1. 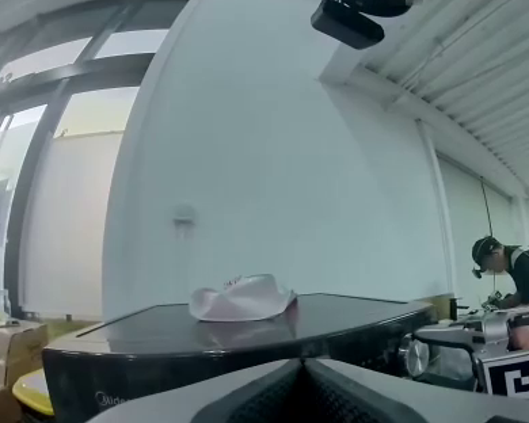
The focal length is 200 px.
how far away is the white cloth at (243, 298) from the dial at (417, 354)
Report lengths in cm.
Around 28.5 centimetres
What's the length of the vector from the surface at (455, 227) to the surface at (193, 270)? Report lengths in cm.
Around 270.2 centimetres
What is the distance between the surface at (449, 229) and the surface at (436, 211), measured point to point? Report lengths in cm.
Around 23.7 centimetres
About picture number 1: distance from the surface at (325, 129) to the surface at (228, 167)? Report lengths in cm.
Around 76.4 centimetres
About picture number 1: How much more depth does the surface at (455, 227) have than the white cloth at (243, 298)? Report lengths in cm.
Around 147.7 centimetres
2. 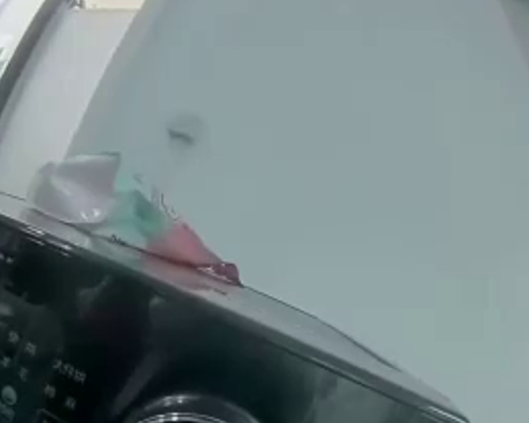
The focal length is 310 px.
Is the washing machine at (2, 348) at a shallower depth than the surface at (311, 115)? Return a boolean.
True
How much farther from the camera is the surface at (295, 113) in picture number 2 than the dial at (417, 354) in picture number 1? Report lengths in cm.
85.0 centimetres
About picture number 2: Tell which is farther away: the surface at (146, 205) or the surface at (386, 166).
The surface at (386, 166)
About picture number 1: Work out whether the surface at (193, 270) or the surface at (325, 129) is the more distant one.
The surface at (325, 129)
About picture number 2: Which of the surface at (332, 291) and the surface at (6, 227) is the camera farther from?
The surface at (332, 291)
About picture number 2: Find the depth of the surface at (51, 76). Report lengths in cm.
Around 159.0 centimetres
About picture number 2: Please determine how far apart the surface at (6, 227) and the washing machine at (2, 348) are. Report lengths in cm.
Around 4.8 centimetres
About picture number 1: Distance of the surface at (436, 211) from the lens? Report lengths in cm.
Around 151.4 centimetres
